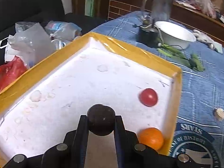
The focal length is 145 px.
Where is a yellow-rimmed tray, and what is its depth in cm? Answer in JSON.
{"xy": [176, 102], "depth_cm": 21.6}
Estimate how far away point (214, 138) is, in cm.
19.5
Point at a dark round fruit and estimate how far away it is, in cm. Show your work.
Pixel: (101, 119)
Edge pixels: (99, 135), (102, 104)
Span in pixels = √((102 - 99)² + (135 - 104)²) = 31 px
Actual span ≈ 2.6 cm
Distance from the camera = focal length · actual span / span in pixels = 145 · 2.6 / 31 = 12.2 cm
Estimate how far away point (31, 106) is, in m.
0.21
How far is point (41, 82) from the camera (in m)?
0.25
